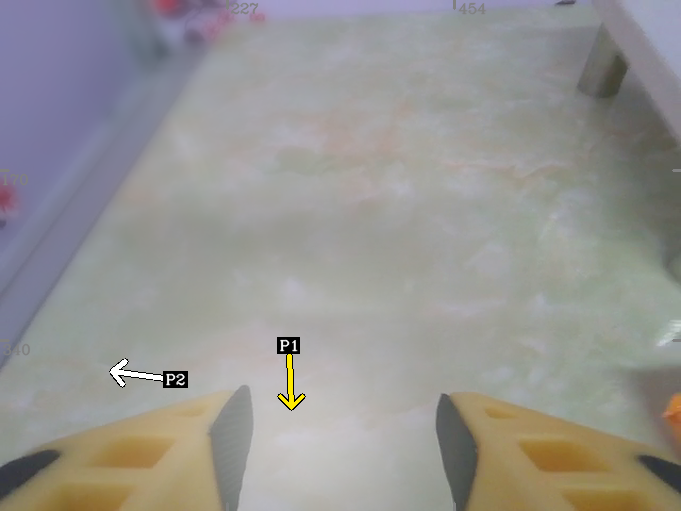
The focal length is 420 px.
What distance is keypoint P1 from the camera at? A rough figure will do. 171 millimeters
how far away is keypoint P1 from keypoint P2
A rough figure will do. 86 millimeters
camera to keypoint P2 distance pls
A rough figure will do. 190 millimeters
